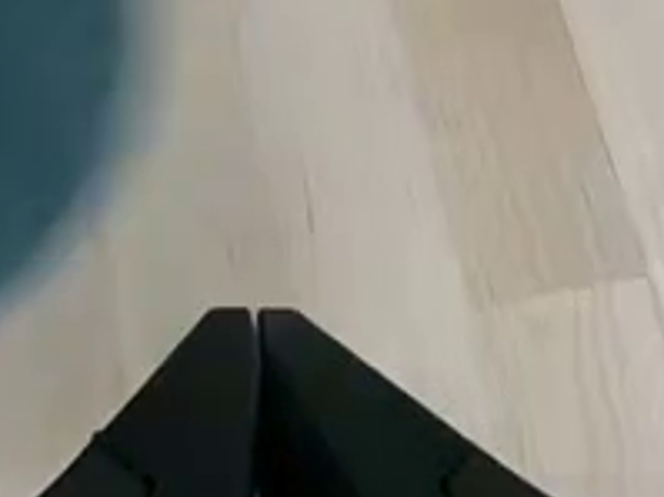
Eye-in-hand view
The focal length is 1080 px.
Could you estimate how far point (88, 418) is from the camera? Its depth is about 29 centimetres.
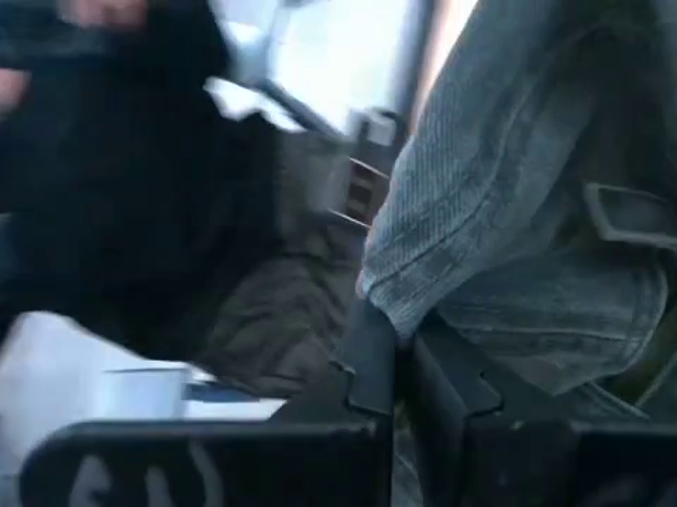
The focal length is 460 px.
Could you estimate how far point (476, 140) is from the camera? Its depth is about 9 centimetres.
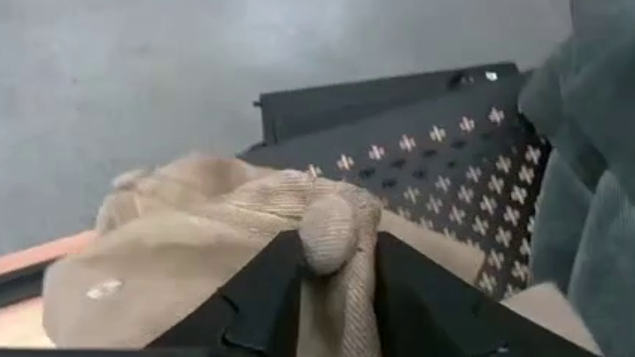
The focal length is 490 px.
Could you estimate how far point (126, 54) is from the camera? Its depth is about 139 centimetres.
